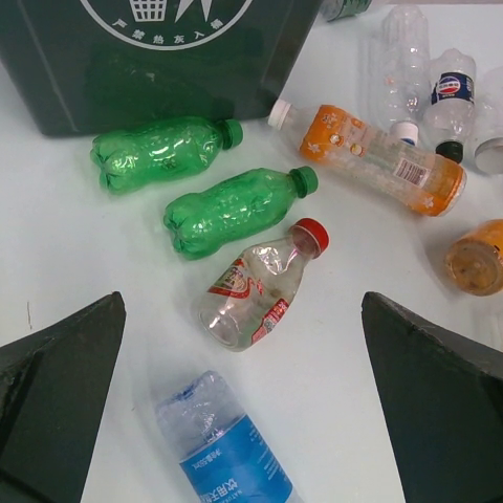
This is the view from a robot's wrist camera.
[request] With pixel x growing to the right, is the x of the red cap at (309, 225) minus the x of the small orange-filled bottle at (484, 261) negative or positive?
[reply] negative
[request] Does the orange tea bottle at (332, 138) fall inside the left half of the frame?
[reply] no
[request] In the camera's view, which way would the small orange-filled bottle at (484, 261) need to slide to line up with the red cap at (309, 225): left or right?
[reply] left
